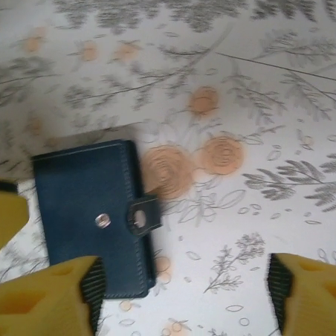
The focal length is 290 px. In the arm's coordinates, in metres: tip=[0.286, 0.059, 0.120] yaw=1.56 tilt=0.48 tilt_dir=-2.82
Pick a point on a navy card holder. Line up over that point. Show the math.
Navy card holder: pixel (91, 210)
Going straight down, the gripper lands at: (211, 211)
Gap right in the picture ~ -0.079 m
Gap up in the picture ~ 0.003 m
Picture right, in the arm's axes = (cos(yaw), sin(yaw)) = (cos(1.56), sin(1.56)) = (0.011, 1.000)
Picture up, in the arm's axes = (-sin(yaw), cos(yaw)) = (-1.000, 0.011)
Move = gap right * picture right + gap up * picture up = -0.079 * (0.011, 1.000) + 0.003 * (-1.000, 0.011) = (-0.004, -0.079) m
Goal = tip + move = (0.286, 0.059) + (-0.004, -0.079) = (0.282, -0.020) m
Distance to move = sqrt((-0.004)**2 + (-0.079)**2) = 0.079 m
Lined up before the move (within 0.02 m)? 0.079 >= 0.02, so no
